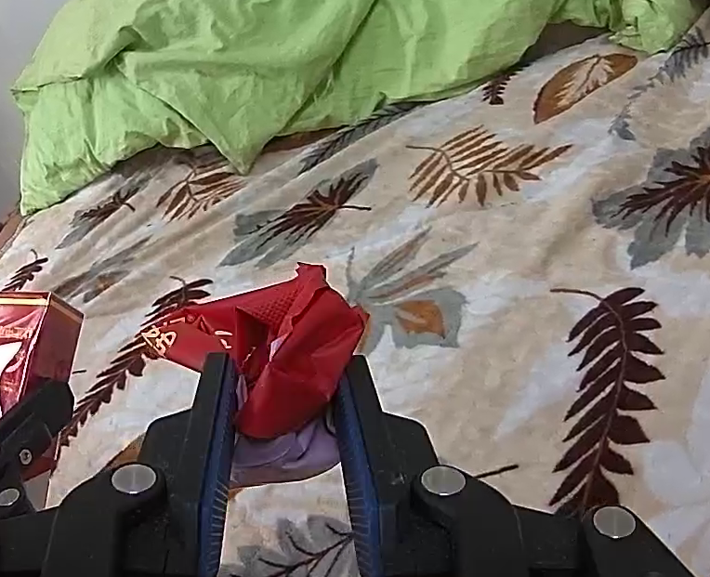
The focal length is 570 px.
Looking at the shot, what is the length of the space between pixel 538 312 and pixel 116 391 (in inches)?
13.13

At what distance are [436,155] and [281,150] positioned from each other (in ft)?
0.78

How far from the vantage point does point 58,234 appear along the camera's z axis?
29.67 inches

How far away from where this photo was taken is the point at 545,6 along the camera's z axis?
2.061 feet

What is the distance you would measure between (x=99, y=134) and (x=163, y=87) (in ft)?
0.45

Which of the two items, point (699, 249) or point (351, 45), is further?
point (351, 45)

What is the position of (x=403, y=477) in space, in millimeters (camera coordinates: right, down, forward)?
(8, 30, 86)

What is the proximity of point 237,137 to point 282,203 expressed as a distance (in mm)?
140

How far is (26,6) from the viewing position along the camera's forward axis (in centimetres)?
90.9

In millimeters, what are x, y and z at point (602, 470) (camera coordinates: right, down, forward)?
(125, 93, 258)

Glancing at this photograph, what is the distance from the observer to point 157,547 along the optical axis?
7.2 centimetres

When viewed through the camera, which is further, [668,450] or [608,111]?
[608,111]

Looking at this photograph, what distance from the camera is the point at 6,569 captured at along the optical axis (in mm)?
62

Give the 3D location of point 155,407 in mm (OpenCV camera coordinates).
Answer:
(-150, 94, 415)

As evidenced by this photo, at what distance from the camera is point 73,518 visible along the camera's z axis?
0.227 ft

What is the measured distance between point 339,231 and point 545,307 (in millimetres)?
224

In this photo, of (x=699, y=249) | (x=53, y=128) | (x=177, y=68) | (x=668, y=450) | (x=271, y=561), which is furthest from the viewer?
(x=53, y=128)

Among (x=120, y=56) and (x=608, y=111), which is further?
(x=120, y=56)

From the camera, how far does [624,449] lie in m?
0.26

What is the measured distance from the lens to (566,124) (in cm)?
52.2

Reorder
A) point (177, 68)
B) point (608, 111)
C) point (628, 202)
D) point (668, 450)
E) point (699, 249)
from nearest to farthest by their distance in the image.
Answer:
1. point (668, 450)
2. point (699, 249)
3. point (628, 202)
4. point (608, 111)
5. point (177, 68)

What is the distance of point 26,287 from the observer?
26.22 inches

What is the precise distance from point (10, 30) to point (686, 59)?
119.4cm
